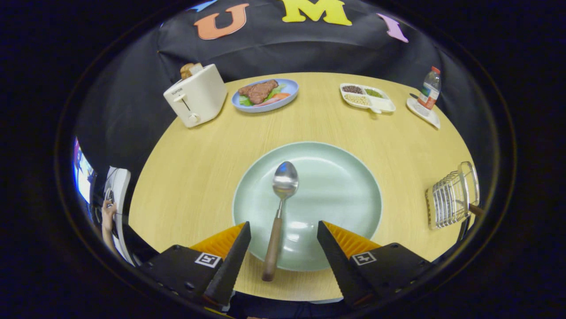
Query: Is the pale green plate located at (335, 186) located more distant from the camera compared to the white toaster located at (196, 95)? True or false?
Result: False.
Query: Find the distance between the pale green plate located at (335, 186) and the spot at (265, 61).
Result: Around 767 mm.
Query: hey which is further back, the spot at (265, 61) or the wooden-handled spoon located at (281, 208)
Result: The spot at (265, 61).
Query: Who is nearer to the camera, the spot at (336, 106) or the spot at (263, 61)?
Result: The spot at (336, 106).
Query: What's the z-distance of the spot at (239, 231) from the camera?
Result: Around 119 mm.
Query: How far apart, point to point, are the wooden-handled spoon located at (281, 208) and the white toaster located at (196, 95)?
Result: Around 351 mm.
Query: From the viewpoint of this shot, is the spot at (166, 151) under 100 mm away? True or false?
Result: False.
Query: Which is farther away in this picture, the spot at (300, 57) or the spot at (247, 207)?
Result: The spot at (300, 57).
